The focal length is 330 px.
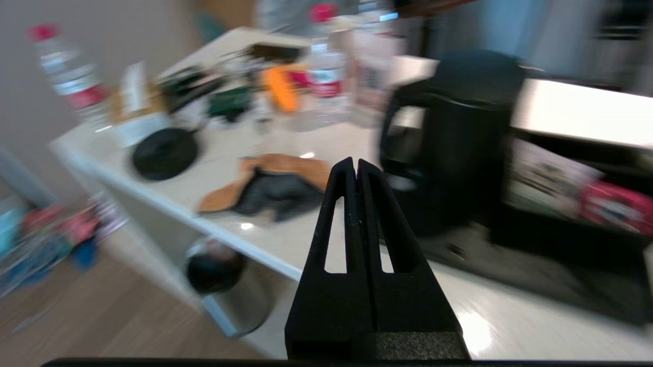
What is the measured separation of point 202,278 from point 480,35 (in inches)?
71.61

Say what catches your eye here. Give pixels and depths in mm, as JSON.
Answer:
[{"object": "kettle", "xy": [469, 132], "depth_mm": 367}]

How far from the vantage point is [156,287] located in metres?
1.480

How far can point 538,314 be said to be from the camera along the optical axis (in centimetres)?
37.8

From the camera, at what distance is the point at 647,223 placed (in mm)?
384

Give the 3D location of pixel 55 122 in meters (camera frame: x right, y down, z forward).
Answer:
(-1.341, -0.322, 1.619)

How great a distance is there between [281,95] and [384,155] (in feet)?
1.079

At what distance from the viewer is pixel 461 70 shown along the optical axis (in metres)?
0.380

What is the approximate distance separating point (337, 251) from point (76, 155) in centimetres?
60.3

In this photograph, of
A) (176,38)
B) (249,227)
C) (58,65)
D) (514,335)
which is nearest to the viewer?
(514,335)

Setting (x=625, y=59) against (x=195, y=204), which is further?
(x=625, y=59)

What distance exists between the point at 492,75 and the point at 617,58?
1281 mm

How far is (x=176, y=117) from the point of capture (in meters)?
0.711

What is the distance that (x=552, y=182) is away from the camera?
41.2cm

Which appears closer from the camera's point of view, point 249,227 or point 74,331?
point 249,227

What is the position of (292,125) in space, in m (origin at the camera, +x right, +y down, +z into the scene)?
(-0.068, -0.123, 0.649)

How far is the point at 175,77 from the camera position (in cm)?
78.7

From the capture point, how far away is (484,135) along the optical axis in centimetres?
36.9
